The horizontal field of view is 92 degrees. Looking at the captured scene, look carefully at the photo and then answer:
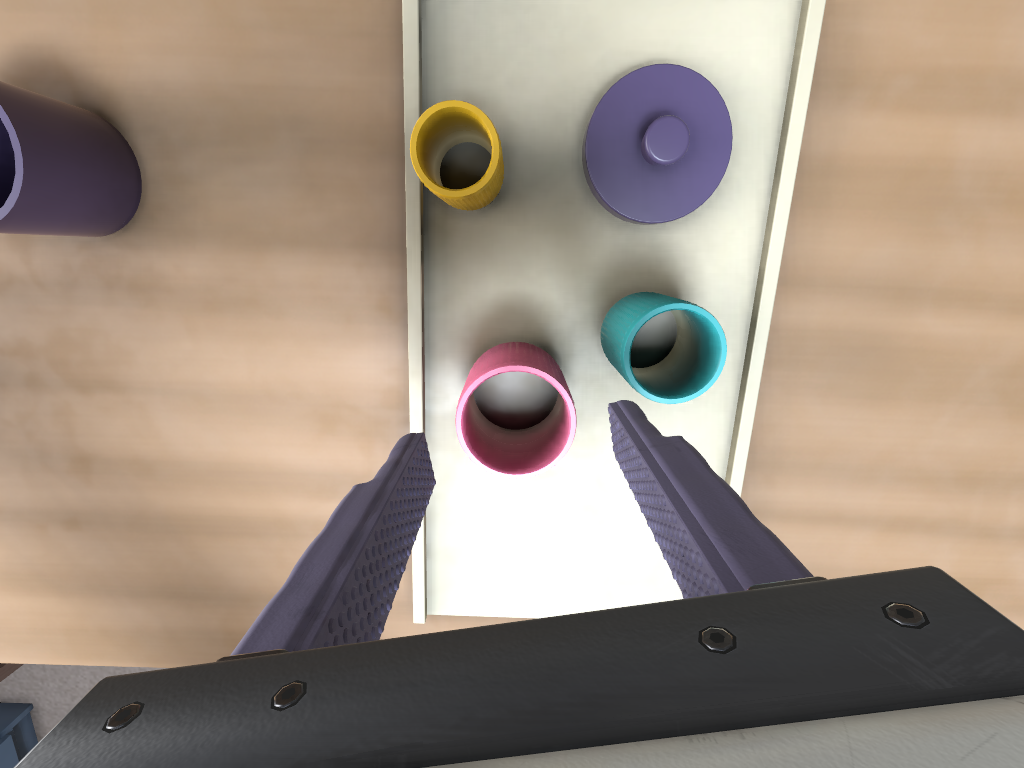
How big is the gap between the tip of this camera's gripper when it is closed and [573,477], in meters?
0.107

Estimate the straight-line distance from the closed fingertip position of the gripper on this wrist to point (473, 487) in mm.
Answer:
109

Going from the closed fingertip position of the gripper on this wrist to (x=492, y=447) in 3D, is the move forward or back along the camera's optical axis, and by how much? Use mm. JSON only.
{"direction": "forward", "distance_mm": 52}

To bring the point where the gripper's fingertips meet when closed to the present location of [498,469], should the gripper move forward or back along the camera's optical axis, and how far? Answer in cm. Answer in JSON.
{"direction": "forward", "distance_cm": 2.9}

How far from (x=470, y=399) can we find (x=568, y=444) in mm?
65

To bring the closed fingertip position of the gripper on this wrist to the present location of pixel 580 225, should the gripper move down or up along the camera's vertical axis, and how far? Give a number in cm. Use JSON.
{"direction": "up", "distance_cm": 11.1}

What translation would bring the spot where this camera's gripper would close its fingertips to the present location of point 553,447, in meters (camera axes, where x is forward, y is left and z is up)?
(0.038, -0.017, -0.006)

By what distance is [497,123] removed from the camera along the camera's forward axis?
25.2cm

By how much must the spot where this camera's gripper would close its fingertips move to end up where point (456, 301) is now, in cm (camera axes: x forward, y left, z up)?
(6.9, 3.4, 7.1)

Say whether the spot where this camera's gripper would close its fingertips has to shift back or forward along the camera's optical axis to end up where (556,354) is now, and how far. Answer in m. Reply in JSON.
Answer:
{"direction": "forward", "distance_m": 0.076}

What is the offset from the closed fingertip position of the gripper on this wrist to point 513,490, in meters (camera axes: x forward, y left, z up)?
(0.098, 0.002, -0.041)

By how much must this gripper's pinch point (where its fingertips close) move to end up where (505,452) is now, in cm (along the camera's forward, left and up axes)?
(5.2, 0.7, -1.1)

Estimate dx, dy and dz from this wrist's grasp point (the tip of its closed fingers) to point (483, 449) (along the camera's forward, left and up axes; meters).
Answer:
(0.041, 0.018, -0.008)

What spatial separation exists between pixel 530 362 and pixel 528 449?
55 mm

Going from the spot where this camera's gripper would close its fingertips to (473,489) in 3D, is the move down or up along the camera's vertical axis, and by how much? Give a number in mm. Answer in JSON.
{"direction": "down", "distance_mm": 40}

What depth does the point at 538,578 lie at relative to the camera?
0.321 meters

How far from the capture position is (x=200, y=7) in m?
0.247

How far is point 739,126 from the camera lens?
252mm

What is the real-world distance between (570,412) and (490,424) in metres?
0.073

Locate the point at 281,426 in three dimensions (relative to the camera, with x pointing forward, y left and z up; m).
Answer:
(0.304, 0.143, -0.026)
